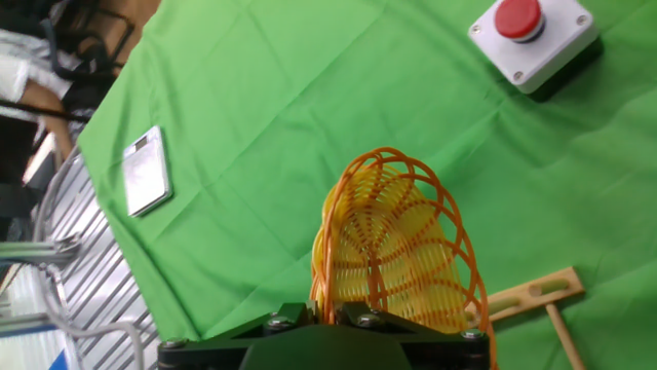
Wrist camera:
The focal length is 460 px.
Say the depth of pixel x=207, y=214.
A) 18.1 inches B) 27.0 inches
B) 27.0 inches
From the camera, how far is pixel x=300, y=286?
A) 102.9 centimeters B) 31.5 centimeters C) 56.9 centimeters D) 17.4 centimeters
C) 56.9 centimeters
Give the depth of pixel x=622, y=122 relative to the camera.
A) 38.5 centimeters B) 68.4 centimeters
A) 38.5 centimeters
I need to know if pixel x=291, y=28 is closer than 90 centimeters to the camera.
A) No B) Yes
B) Yes
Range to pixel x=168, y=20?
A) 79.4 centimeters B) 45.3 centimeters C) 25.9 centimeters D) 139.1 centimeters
A) 79.4 centimeters
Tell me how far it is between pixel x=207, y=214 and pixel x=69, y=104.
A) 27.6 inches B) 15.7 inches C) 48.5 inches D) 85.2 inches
C) 48.5 inches
